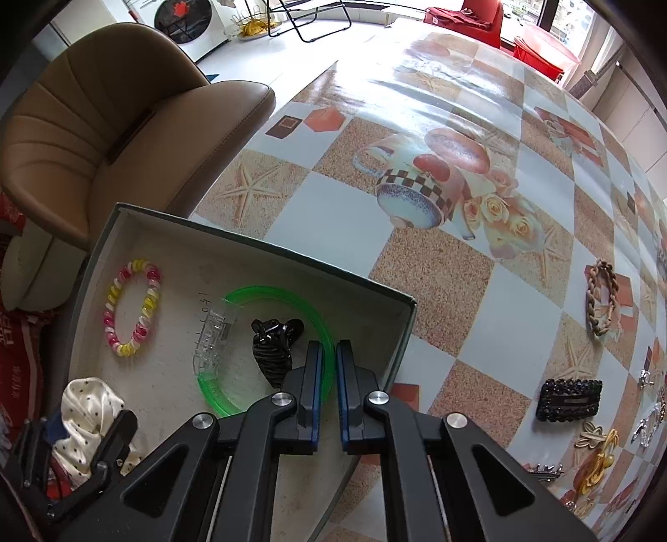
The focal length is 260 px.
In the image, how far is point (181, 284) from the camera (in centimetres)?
14.5

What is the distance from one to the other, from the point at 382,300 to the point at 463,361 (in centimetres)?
6.3

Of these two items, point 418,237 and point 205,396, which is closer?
point 205,396

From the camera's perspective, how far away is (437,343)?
126 millimetres

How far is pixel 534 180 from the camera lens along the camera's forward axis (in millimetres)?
138

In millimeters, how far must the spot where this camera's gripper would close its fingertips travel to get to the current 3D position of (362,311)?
29

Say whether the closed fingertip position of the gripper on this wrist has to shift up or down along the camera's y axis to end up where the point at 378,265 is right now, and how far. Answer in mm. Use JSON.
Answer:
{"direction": "up", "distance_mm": 47}

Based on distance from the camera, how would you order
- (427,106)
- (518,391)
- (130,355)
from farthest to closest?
(427,106) > (130,355) > (518,391)

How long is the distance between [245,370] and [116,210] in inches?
5.91

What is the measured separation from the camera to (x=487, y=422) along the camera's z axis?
0.111 metres

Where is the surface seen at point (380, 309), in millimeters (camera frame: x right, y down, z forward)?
(26, 12, 121)

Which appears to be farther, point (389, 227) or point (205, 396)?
point (389, 227)

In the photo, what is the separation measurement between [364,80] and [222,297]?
0.218m

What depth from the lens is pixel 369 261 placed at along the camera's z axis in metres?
0.140

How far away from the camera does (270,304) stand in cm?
13.5

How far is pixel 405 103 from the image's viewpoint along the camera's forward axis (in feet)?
0.543

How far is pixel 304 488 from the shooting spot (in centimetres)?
11.1

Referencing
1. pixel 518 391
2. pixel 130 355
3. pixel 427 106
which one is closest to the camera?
pixel 518 391

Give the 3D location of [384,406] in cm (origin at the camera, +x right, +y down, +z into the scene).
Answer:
(1.7, 3.6, 6.9)

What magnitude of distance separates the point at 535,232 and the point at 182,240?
9.29 inches

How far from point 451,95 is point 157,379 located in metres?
0.324

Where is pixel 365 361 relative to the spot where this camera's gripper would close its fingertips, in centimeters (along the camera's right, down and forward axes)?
(1.8, 0.2, -0.6)

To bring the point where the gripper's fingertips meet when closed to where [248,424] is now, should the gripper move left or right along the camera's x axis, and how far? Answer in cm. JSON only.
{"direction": "left", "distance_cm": 2.3}

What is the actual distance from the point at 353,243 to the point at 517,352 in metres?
0.119

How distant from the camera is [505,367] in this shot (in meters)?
0.117

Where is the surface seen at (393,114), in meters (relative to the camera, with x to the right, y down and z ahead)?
(0.052, -0.134, 0.164)

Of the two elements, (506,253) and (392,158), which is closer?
(506,253)
